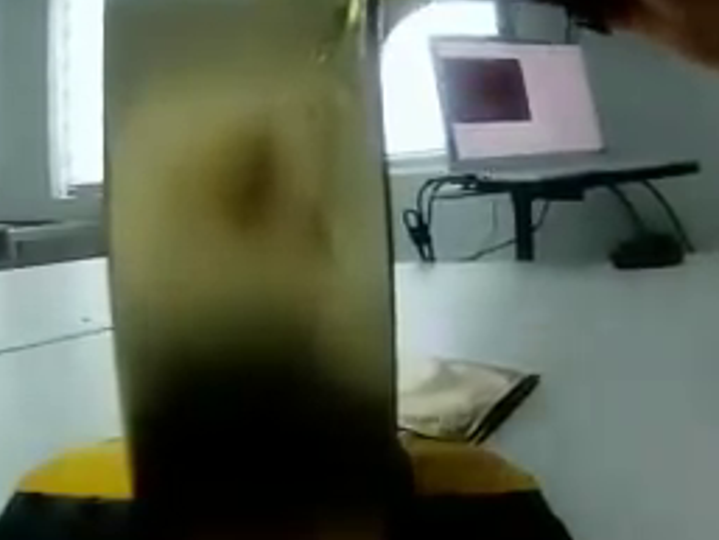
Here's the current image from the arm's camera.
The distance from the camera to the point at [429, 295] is 67.5 centimeters.
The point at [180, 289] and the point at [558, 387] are 31.2 centimeters apart.
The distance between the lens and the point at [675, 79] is 109.3 centimeters.
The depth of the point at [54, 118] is 210.7 centimeters.
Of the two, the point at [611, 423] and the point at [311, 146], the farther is the point at [611, 423].
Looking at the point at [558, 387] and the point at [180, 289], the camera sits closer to the point at [180, 289].
